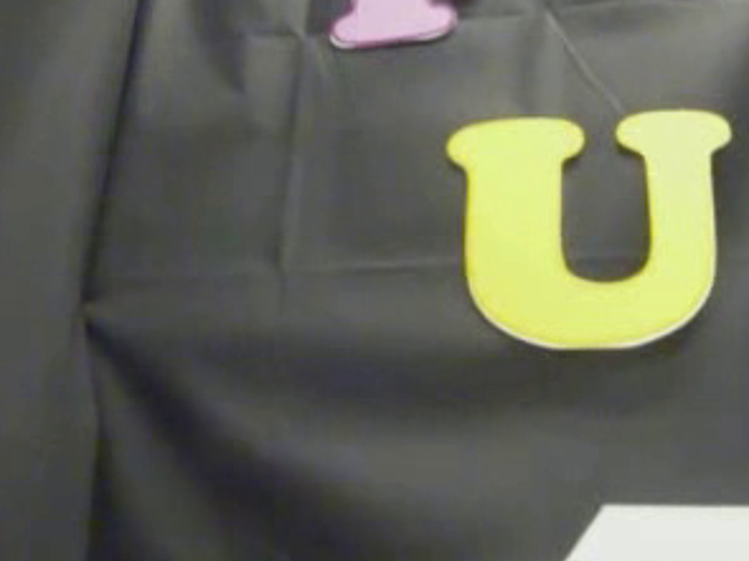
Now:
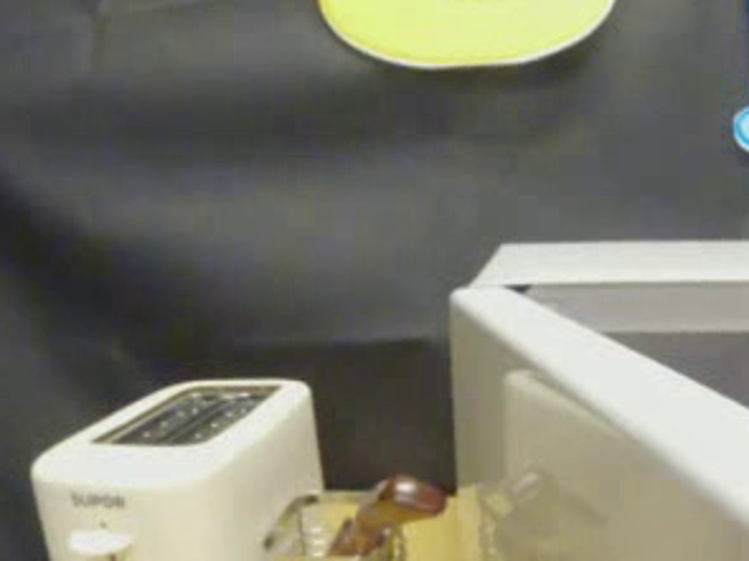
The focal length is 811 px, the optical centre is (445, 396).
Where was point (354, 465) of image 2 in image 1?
out of view
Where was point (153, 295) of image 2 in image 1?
[315, 515]
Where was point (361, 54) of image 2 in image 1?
[500, 331]
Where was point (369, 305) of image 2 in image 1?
[492, 544]
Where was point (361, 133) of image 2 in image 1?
[497, 396]
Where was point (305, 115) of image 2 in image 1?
[451, 375]
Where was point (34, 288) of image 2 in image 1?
[218, 492]
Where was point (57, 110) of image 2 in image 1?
[248, 348]
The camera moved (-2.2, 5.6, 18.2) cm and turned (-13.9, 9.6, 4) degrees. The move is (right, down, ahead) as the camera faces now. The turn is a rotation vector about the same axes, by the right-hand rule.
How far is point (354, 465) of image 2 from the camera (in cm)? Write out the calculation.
Match in image 1: out of view, so can't triangulate
Depth ≈ 82.3 cm
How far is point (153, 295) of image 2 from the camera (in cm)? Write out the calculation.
Match in image 1: (315, 515)
Lens distortion: too large to triangulate
Depth ≈ 77.3 cm
